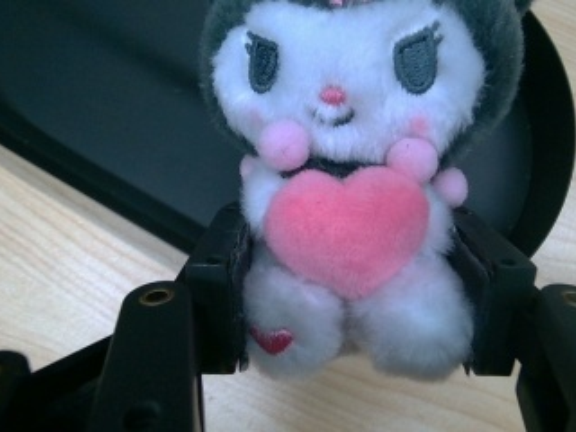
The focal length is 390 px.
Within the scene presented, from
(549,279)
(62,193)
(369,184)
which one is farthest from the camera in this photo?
(62,193)

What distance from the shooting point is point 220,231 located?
86 mm

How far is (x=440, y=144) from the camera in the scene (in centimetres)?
7.0

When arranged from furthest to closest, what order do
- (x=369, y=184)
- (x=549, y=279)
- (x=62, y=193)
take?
(x=62, y=193), (x=549, y=279), (x=369, y=184)

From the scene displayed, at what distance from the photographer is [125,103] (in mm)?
186

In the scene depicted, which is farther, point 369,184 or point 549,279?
point 549,279

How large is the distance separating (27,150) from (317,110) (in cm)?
16.9

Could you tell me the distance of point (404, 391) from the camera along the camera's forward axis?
0.528 ft

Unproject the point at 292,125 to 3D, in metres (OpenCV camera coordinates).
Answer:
(0.001, -0.017, 0.071)

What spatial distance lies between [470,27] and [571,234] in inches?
5.47

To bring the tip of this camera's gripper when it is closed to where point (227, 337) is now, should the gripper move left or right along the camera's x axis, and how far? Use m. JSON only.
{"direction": "left", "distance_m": 0.027}

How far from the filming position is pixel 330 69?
2.71 inches

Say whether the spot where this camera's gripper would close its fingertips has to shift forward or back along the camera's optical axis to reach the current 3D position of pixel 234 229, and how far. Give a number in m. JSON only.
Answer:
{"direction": "back", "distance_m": 0.026}

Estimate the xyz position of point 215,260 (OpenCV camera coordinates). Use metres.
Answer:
(-0.014, 0.008, 0.074)

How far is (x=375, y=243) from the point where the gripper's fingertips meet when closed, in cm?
4.9

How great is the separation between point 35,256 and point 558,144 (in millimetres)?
229

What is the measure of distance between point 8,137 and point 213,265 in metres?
0.171

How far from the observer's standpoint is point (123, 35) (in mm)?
190

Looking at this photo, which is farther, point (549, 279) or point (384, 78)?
point (549, 279)

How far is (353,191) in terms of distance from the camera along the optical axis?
0.065m

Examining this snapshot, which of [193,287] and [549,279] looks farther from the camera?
[549,279]

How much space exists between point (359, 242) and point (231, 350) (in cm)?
3.2

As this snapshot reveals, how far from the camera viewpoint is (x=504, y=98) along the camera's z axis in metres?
0.071

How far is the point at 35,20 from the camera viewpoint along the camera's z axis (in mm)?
197

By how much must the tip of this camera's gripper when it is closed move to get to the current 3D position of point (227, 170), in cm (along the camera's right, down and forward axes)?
(-4.2, -2.7, 6.6)

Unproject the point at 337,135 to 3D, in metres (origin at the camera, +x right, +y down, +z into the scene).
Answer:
(0.009, -0.015, 0.071)
